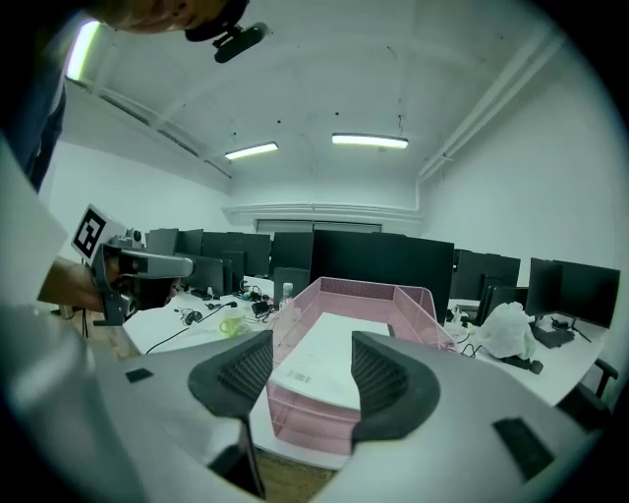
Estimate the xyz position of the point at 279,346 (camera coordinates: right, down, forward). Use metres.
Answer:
(-0.050, 0.128, 0.186)

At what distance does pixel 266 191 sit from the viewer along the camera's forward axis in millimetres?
3677

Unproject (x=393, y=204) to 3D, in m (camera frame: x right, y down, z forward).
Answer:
(1.811, -1.161, 3.098)

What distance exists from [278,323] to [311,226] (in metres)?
3.814

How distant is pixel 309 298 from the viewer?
32.7 centimetres

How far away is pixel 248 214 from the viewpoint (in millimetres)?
3923

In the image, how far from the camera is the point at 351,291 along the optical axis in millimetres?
421

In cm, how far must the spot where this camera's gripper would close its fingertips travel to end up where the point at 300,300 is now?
16.6

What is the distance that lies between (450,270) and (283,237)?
0.987m

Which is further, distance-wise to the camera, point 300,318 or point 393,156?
point 393,156

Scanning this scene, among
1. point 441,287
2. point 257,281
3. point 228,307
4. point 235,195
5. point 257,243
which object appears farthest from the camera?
point 235,195

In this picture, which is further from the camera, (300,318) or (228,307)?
(228,307)

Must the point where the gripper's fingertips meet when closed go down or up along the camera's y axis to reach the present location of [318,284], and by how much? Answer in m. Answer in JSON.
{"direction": "down", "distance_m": 0.031}

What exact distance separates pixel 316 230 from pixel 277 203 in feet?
10.341

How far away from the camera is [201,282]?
89.2 cm

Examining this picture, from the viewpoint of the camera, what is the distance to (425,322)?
20.2cm

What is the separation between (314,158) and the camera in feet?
10.424

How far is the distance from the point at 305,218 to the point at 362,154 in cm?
208.5

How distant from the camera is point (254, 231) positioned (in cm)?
410.6

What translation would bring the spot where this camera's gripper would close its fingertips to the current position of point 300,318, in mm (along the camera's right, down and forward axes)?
(-21, 67, 158)

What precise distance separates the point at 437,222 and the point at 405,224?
0.811 m

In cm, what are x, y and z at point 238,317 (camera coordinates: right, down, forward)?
(-30.0, 24.5, 51.6)

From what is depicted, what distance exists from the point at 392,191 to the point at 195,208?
185.83 inches

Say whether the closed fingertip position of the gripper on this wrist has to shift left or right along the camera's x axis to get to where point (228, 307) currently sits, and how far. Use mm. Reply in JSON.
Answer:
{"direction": "left", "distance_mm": 470}

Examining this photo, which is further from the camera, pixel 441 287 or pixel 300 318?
pixel 441 287

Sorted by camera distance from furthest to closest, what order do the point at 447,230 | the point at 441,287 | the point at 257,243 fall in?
the point at 447,230 → the point at 257,243 → the point at 441,287

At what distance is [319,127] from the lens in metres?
2.272
